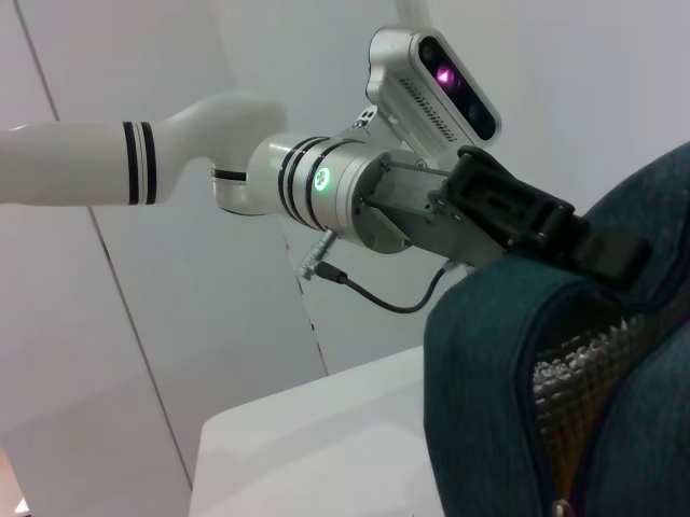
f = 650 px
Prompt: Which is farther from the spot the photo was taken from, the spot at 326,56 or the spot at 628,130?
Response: The spot at 326,56 is more distant.

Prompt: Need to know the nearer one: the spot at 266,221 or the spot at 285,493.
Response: The spot at 285,493 is closer to the camera.

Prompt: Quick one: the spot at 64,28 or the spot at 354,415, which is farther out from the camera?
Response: The farther one is the spot at 64,28.

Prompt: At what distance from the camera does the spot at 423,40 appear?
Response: 16.2 inches or so.

